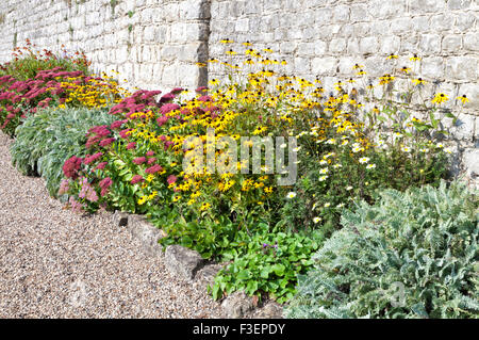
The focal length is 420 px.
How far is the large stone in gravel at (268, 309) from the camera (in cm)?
274.4
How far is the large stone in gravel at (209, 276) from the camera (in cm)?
321.5
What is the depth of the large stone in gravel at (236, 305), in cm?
282.2
